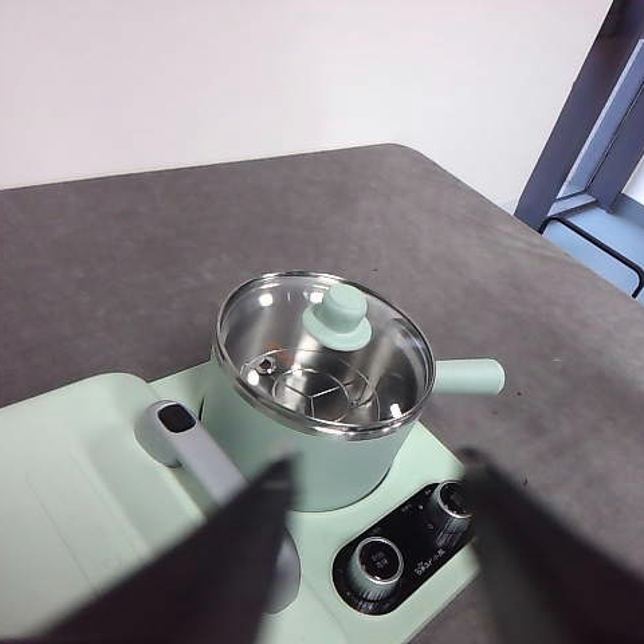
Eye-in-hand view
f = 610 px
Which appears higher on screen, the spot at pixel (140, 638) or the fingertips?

the fingertips

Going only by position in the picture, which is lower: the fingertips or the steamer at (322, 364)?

the fingertips

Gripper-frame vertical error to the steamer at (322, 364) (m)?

down by 0.102 metres

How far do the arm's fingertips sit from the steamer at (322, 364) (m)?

around 0.296 metres

